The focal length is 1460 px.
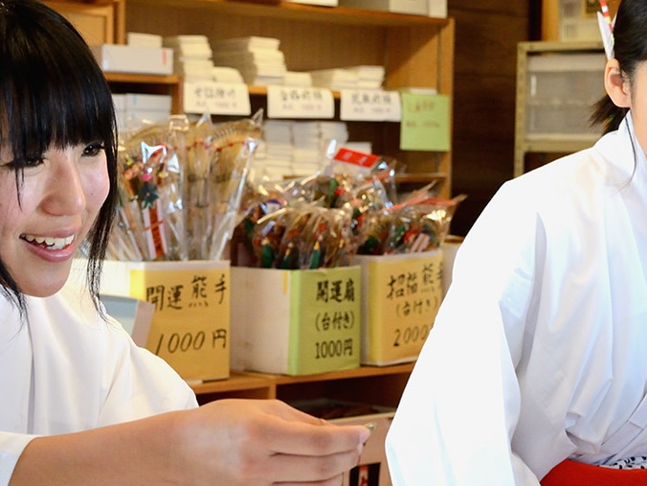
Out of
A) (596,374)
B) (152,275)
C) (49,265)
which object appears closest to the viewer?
(49,265)

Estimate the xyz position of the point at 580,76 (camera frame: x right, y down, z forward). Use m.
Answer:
(0.98, -0.63, 5.65)

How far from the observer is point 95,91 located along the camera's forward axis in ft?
5.00

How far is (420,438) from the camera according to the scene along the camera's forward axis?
2315mm

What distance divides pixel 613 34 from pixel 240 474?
58.1 inches

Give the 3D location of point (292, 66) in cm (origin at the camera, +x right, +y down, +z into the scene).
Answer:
(-13, -71, 605)

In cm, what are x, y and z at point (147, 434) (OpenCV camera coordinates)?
(-14, 16, 120)

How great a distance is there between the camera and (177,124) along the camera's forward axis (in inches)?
127

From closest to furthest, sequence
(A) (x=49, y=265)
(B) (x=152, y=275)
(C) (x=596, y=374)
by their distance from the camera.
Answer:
(A) (x=49, y=265) → (C) (x=596, y=374) → (B) (x=152, y=275)

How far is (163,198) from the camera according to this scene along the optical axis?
3240 mm

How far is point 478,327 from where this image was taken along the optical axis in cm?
227

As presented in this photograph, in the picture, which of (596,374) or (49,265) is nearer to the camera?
(49,265)

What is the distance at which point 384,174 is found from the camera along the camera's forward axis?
3.80m

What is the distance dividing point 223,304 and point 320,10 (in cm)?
236

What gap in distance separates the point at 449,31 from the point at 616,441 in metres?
3.75

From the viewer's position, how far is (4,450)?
4.07 feet

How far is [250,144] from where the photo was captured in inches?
129

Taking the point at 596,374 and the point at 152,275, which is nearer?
the point at 596,374

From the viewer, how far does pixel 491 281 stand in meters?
2.29

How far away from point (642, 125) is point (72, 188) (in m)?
1.13

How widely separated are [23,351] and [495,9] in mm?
4975

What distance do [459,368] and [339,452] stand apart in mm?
1174
